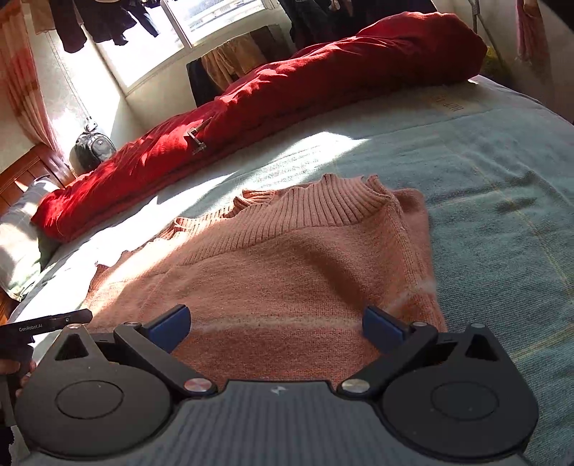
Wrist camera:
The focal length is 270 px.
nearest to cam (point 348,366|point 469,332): point 469,332
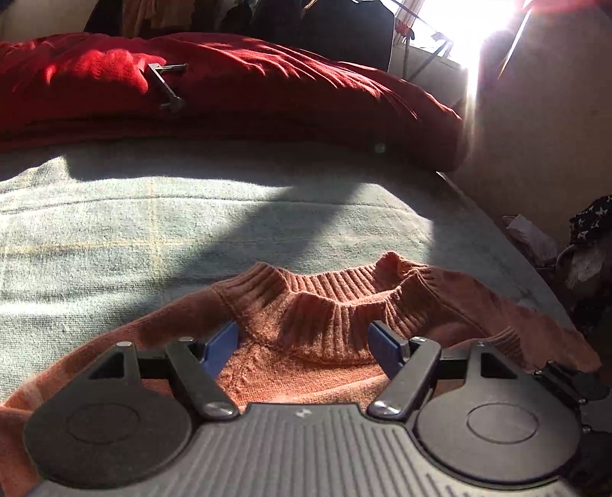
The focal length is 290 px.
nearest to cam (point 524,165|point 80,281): point 80,281
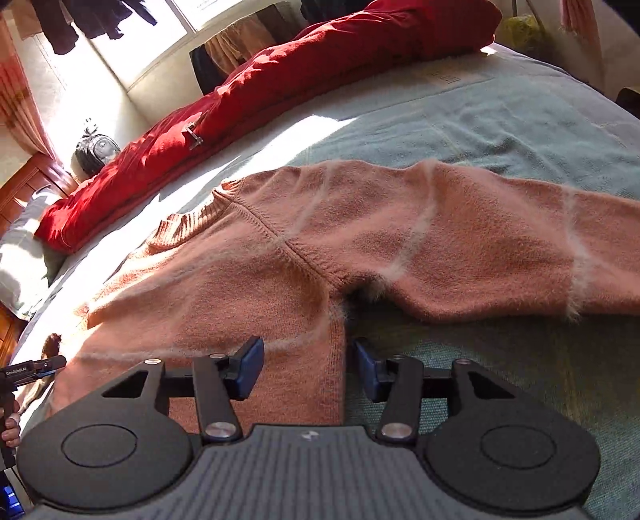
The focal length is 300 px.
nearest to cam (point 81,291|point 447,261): point 447,261
